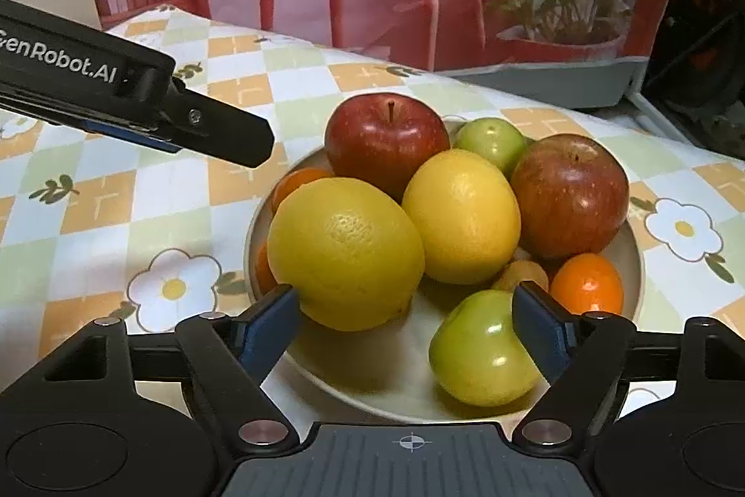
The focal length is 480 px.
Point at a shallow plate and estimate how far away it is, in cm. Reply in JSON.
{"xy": [376, 369], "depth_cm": 19.7}
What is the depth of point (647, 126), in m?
1.180
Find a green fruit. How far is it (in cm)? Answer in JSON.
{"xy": [480, 363], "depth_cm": 16.3}
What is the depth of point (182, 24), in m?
0.512
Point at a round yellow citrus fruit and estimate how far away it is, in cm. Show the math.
Pixel: (344, 244)
Endpoints: (294, 191), (398, 314)
Span in pixels = sqrt((398 - 294)^2 + (314 - 191)^2) = 161 px
Physical span ≈ 5.9 cm
Distance = focal length * physical span / span in pixels = 480 * 5.9 / 161 = 17.6 cm
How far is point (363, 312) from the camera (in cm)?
16.6
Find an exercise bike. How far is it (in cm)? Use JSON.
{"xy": [716, 60], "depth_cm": 97.8}
